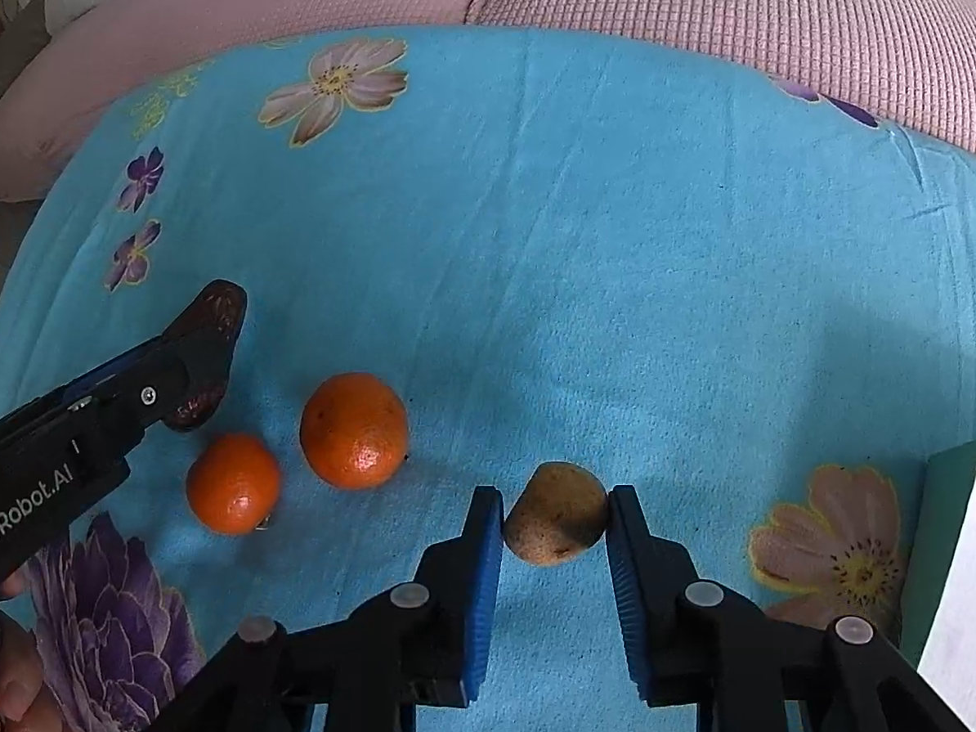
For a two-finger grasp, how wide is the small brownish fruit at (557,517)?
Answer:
Looks like 2.1 cm.
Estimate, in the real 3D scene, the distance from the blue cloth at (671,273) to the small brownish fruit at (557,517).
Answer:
About 9.5 cm.
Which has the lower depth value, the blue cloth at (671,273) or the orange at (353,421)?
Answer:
Should be the orange.
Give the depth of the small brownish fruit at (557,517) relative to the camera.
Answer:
Close to 11.0 cm.
